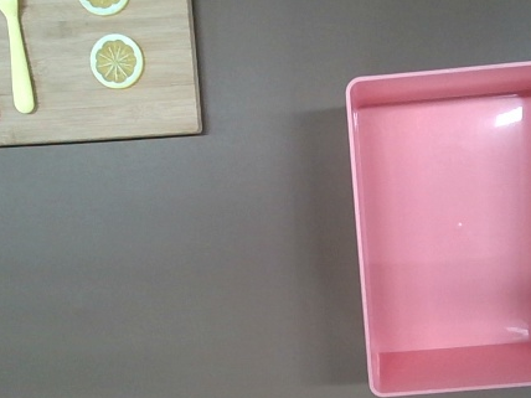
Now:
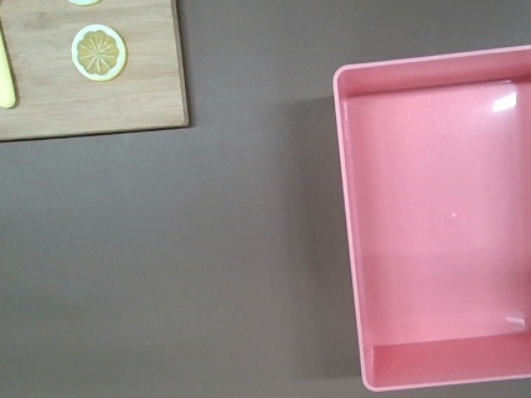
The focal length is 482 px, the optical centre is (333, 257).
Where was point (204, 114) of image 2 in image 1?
[217, 122]
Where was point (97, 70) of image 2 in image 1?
[114, 77]
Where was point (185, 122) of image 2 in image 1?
[199, 129]
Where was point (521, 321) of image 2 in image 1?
[525, 331]
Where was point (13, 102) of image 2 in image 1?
[31, 107]
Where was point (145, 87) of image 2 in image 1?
[161, 95]
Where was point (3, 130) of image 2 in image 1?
[20, 135]
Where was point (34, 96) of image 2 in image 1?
[52, 102]
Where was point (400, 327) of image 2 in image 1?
[405, 335]
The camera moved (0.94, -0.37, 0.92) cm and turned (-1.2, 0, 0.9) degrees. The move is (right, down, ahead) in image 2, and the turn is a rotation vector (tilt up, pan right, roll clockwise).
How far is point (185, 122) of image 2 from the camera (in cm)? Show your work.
Same point in image 1: (199, 129)
Lens distortion: small
With the camera's turn undone = (199, 129) rotated by (1.2, 0, -0.9) degrees = (196, 120)
Parallax in x = 196 - 185 = 11 px
Pixels from centre = 196 - 333 = -137 px
Depth = (focal length · move right - pixels from centre · move ahead) / parallax = (482 · 0.94 - (-137) · 0.92) / 11 = (453.08 - (-126.04)) / 11 = 579.12 / 11 = 52.6 cm
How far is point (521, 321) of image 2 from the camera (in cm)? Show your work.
Same point in image 1: (525, 331)
Lens distortion: small
With the camera's turn undone = (525, 331) rotated by (1.2, 0, -0.9) degrees = (525, 318)
Parallax in x = 525 - 521 = 4 px, too small to triangulate
Depth ≈ 57.3 cm
